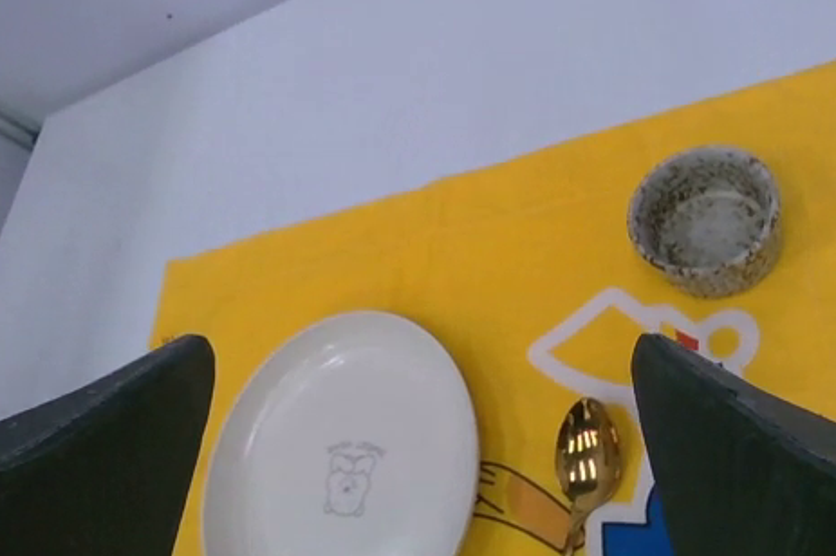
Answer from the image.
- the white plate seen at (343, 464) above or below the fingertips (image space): Below.
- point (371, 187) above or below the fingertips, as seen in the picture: Above.
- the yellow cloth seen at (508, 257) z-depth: 438 mm.
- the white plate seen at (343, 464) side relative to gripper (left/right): Left.
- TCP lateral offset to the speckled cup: Right: 148 mm.
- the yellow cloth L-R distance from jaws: Right: 47 mm.
